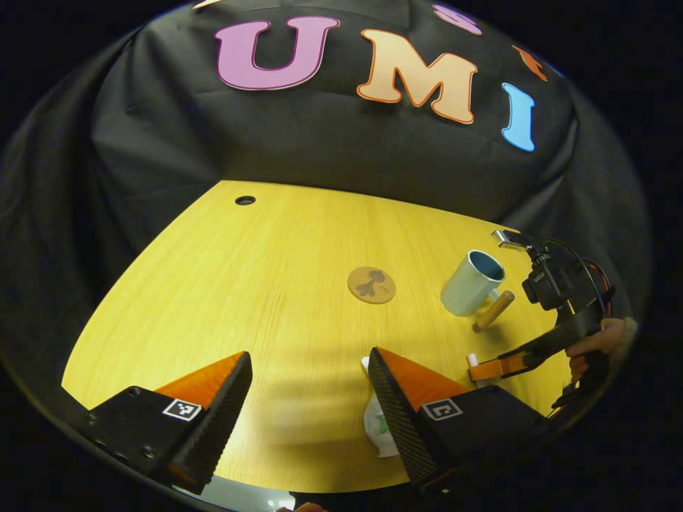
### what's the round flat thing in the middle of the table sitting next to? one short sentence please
it's on the table to the left of the mug.

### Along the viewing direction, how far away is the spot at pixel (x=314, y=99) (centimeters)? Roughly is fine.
43 cm

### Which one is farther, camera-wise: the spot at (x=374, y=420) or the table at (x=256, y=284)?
The table

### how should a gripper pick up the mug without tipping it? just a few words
grip its sides gently, keep it upright

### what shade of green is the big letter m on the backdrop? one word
orange

